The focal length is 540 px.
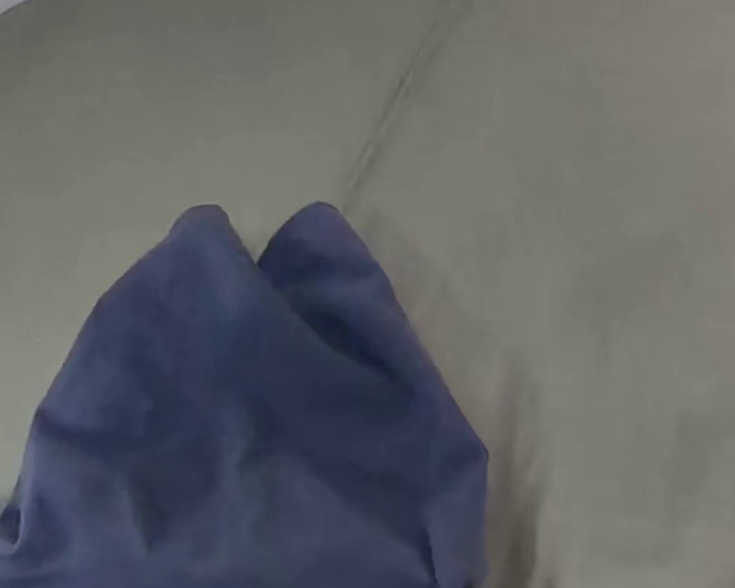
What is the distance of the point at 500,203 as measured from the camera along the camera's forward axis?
21.2 cm

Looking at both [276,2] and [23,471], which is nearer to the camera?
[23,471]

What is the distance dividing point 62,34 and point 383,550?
1.929 ft

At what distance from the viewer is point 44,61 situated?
0.44 meters

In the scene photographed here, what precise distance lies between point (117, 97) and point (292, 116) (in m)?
0.15

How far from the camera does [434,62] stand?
0.29 m

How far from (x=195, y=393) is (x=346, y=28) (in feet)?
0.86

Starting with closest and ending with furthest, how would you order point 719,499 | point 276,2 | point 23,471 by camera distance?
point 719,499 < point 23,471 < point 276,2

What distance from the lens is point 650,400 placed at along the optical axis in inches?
5.97

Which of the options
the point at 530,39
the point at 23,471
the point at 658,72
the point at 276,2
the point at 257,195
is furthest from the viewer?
the point at 276,2

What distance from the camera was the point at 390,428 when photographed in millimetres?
159

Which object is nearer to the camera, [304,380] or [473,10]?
[304,380]

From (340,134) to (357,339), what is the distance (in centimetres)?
12.1

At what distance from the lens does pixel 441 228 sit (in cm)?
20.8

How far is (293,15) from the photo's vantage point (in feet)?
1.19

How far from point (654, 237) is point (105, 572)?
0.750 ft

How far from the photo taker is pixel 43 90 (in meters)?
0.39

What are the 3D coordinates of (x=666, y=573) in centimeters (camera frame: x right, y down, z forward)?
(8.3, 7.6, 12.0)

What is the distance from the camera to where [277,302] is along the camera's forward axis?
18.7cm

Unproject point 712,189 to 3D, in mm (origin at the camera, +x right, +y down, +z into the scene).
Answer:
(150, -52, 204)

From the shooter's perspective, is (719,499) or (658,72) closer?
(719,499)

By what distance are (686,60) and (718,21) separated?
0.10 metres

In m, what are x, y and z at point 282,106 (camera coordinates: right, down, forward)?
(-0.047, -0.102, 0.281)
